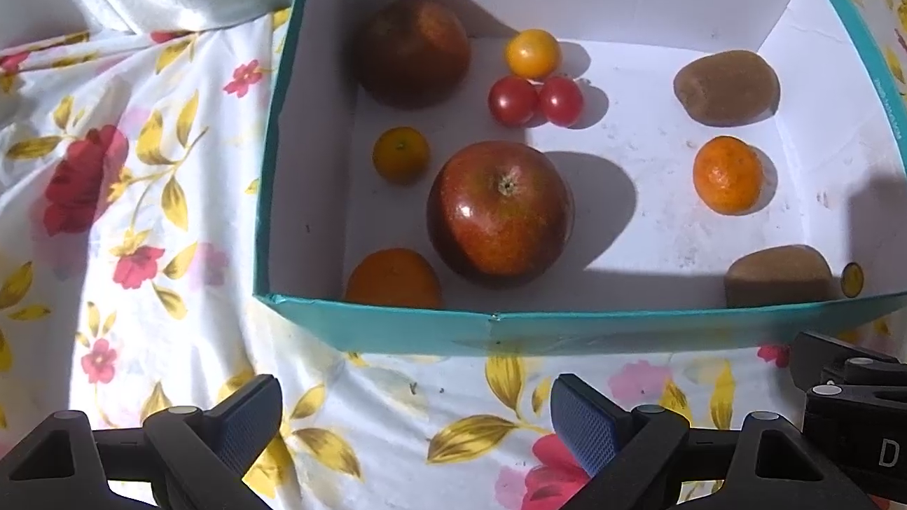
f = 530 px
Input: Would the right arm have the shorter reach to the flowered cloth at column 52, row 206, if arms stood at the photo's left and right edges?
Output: no
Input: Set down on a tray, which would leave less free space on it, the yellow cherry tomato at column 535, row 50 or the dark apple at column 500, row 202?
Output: the dark apple
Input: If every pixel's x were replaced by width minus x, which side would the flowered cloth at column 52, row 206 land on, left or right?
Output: right
